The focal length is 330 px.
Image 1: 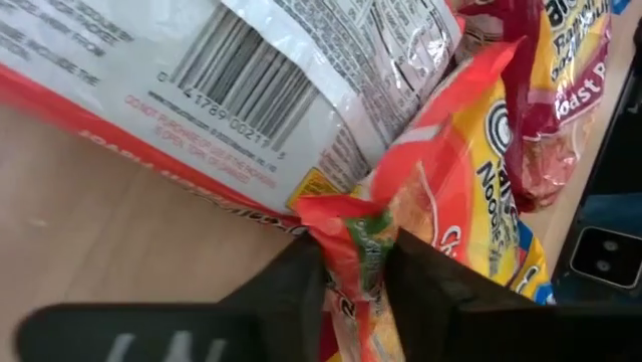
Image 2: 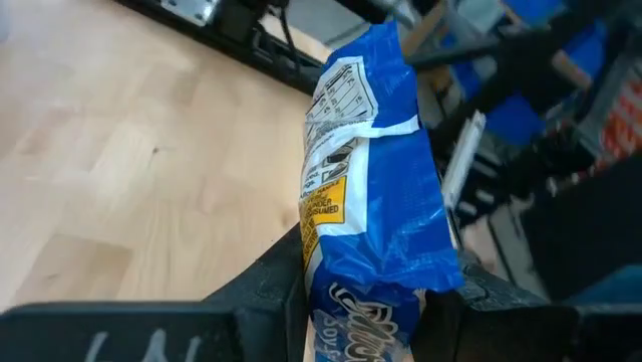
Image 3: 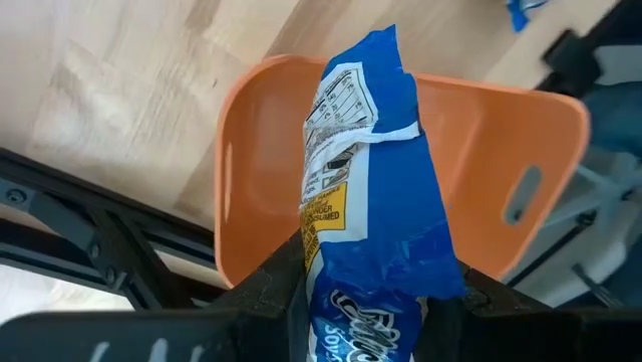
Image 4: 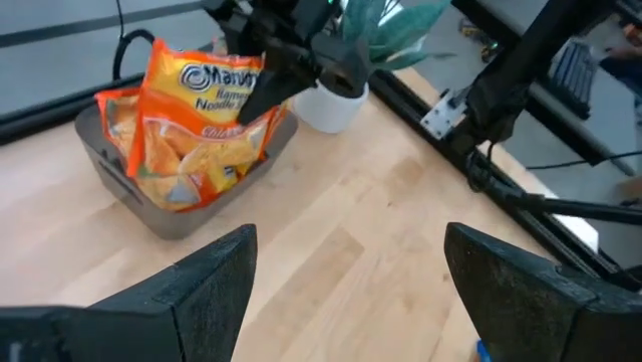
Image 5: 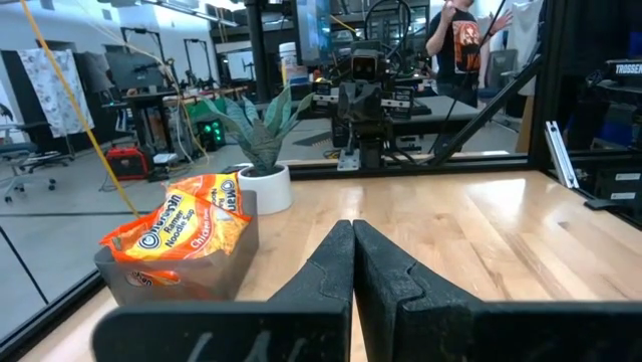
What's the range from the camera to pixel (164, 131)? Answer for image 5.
443.3 centimetres

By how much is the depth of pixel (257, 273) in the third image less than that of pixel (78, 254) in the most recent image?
227.2 centimetres

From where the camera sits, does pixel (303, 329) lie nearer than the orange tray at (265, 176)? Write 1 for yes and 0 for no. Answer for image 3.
1

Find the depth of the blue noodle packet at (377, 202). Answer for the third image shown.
7.3 centimetres

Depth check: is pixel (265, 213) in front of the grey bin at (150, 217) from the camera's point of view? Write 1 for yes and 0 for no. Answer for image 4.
0

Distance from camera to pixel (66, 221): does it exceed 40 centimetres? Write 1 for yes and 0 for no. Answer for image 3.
0

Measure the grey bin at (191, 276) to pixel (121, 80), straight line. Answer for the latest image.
463.0 centimetres

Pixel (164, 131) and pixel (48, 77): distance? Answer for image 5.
215.3 centimetres

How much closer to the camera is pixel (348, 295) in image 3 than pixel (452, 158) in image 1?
3.7 centimetres

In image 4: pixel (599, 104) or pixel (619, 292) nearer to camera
Pixel (619, 292)

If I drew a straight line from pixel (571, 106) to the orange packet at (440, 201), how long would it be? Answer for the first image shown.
10.8 centimetres

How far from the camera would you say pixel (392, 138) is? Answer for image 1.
10.2 centimetres

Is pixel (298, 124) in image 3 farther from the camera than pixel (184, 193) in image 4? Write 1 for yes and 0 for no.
0

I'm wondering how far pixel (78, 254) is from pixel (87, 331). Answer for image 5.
253.7 centimetres

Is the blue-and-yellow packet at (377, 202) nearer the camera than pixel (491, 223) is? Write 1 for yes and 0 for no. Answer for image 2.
1

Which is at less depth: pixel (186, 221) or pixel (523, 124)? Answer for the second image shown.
Pixel (186, 221)

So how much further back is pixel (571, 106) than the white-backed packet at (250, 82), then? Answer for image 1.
8.2 centimetres

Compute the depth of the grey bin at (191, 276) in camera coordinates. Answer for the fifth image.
33.1 centimetres

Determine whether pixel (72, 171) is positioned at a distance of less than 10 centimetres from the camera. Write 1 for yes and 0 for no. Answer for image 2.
0

